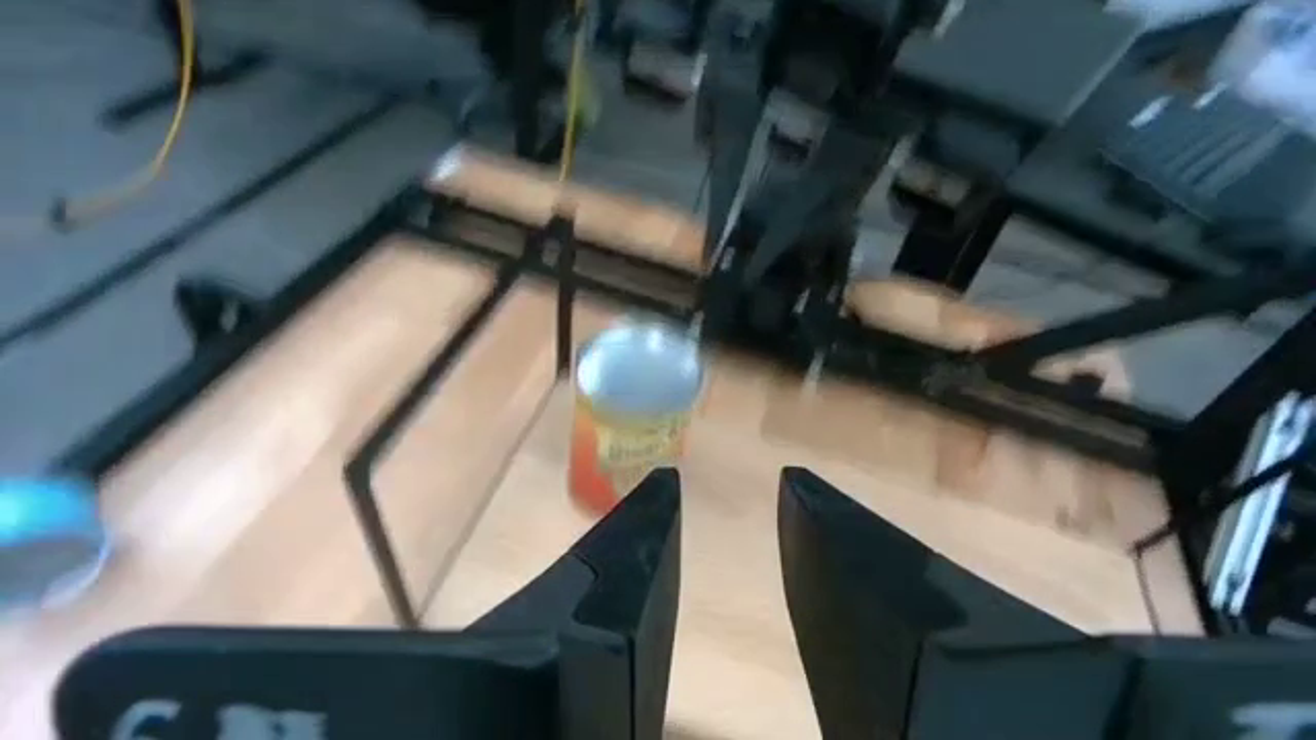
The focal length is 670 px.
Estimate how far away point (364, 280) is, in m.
0.578
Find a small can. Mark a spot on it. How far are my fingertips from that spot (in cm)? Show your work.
Where the fingertips would meet: at (726, 493), depth ≈ 11.0 cm
Small can: at (638, 362), depth ≈ 35.6 cm
Ahead = object depth − fingertip depth = 35.6 − 11.0 = 24.6 cm
Right of the fingertips ≈ -2.4 cm
Down from the fingertips ≈ -2.7 cm
Distance = √(ahead² + right² + down²) = √(24.6² + (-2.4)² + (-2.7)²) = 24.9 cm
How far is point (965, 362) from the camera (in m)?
0.536
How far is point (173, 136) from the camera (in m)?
2.187
